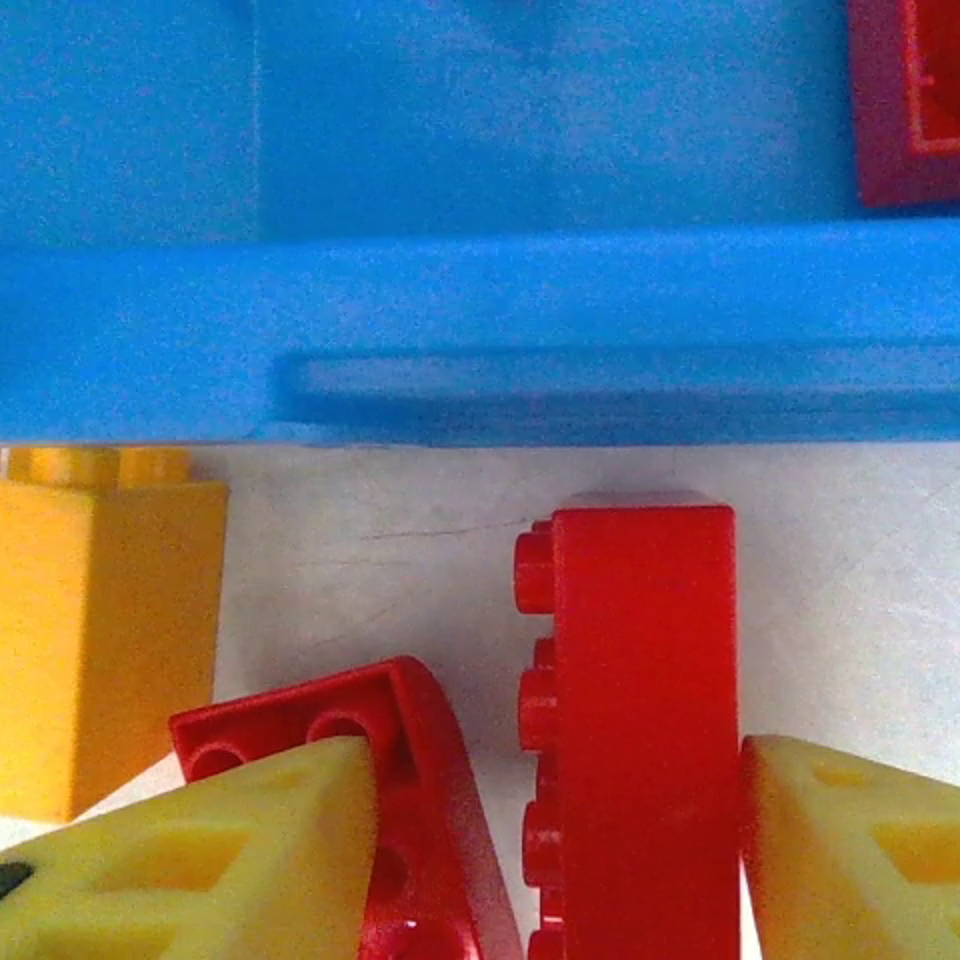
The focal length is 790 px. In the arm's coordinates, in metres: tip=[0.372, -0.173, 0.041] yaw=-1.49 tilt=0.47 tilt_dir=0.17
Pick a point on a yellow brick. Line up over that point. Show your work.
Yellow brick: at (69, 595)
Where the gripper would land: (555, 780)
Offset right in the picture ≈ -0.054 m
Offset up in the picture ≈ 0.022 m
Picture right, in the arm's axes = (cos(yaw), sin(yaw)) = (cos(-1.49), sin(-1.49)) = (0.081, -0.997)
Picture up, in the arm's axes = (-sin(yaw), cos(yaw)) = (0.997, 0.081)
Move = offset right * picture right + offset up * picture up = -0.054 * (0.081, -0.997) + 0.022 * (0.997, 0.081) = (0.018, 0.056) m
Goal = tip + move = (0.372, -0.173) + (0.018, 0.056) = (0.390, -0.117) m
Distance to move = sqrt(0.018^2 + 0.056^2) = 0.059 m
Lined up before the move (within 0.02 m)? 0.059 >= 0.02, so no
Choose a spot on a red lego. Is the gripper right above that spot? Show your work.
Red lego: at (629, 699)
Where the gripper would land: (555, 780)
Offset right in the picture ≈ 0.008 m
Offset up in the picture ≈ 0.012 m
Picture right, in the arm's axes = (cos(yaw), sin(yaw)) = (cos(-1.49), sin(-1.49)) = (0.081, -0.997)
Picture up, in the arm's axes = (-sin(yaw), cos(yaw)) = (0.997, 0.081)
Move = offset right * picture right + offset up * picture up = 0.008 * (0.081, -0.997) + 0.012 * (0.997, 0.081) = (0.013, -0.007) m
Goal = tip + move = (0.372, -0.173) + (0.013, -0.007) = (0.385, -0.180) m
Distance to move = sqrt(0.013^2 + (-0.007)^2) = 0.015 m
Lined up (within 0.02 m)? 0.015 < 0.02, so yes
